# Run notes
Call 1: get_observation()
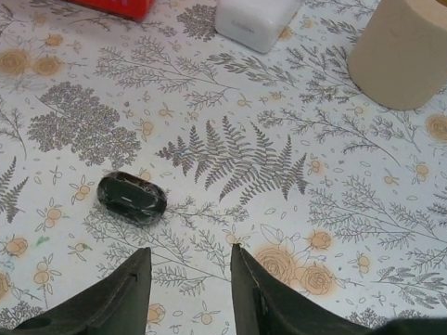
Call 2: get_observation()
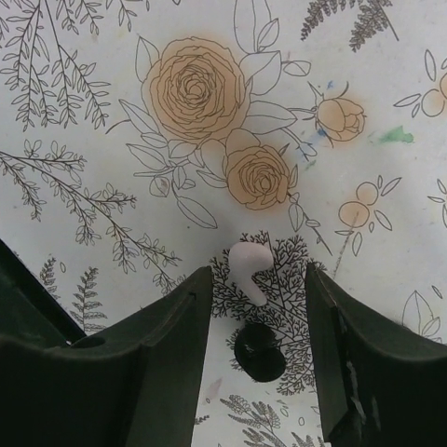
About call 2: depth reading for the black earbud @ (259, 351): 0.168 metres
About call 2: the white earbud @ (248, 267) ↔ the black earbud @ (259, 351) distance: 0.040 metres
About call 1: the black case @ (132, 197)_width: 0.039 metres
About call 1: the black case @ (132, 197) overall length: 0.064 metres
